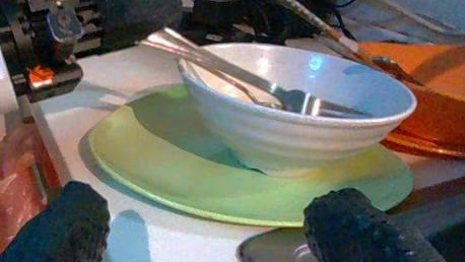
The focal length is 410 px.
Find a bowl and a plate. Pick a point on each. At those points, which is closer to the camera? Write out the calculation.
Bowl: pixel (275, 141), depth ≈ 23.3 cm
Plate: pixel (153, 145), depth ≈ 30.3 cm
Compare the depths: 23.3 < 30.3
Closer: bowl
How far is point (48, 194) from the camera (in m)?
0.435
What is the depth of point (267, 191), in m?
0.259
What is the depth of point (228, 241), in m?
0.231
